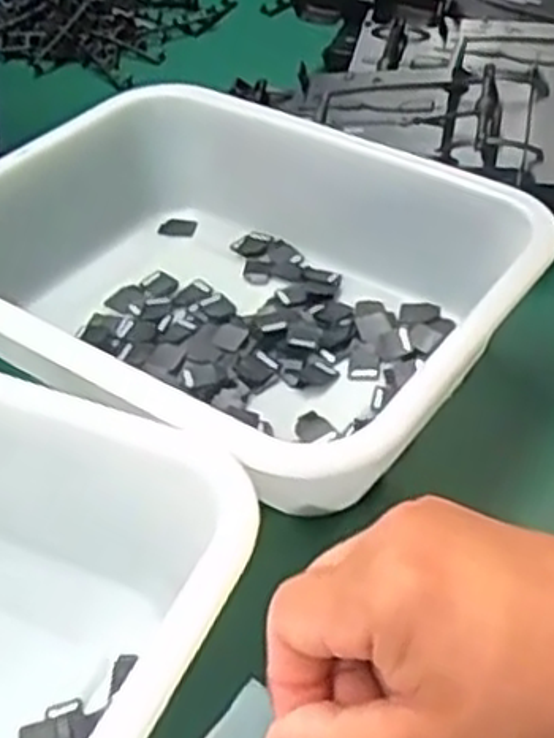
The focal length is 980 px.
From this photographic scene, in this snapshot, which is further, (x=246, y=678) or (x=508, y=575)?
(x=246, y=678)

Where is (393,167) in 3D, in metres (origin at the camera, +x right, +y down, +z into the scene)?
(0.053, -0.093, 0.443)

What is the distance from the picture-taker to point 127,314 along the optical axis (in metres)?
0.468

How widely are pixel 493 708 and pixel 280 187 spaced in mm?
295

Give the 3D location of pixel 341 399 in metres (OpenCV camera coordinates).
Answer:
(0.027, 0.013, 0.417)

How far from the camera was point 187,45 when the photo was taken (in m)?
0.692

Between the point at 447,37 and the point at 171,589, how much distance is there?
345mm

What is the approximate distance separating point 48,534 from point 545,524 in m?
0.191

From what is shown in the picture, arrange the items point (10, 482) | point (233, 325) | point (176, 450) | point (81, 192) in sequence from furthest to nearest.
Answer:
point (81, 192) → point (233, 325) → point (10, 482) → point (176, 450)

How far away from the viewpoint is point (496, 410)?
0.411 metres

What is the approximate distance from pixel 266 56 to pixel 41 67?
0.156 meters

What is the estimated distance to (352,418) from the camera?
409 mm

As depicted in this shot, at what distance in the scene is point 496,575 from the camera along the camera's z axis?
267 mm

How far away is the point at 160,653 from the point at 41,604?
0.080 m

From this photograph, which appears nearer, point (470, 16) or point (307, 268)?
point (307, 268)

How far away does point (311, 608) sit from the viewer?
28.0 cm

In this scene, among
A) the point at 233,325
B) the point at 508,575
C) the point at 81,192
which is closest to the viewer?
the point at 508,575

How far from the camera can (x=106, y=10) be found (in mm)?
700

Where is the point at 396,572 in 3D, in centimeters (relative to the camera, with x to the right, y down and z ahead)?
(3.2, 5.4, 26.5)

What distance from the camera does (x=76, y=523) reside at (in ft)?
1.221

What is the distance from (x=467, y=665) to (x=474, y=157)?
28.1 centimetres

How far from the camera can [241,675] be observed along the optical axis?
33.0 centimetres

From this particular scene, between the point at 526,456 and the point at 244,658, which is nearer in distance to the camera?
the point at 244,658
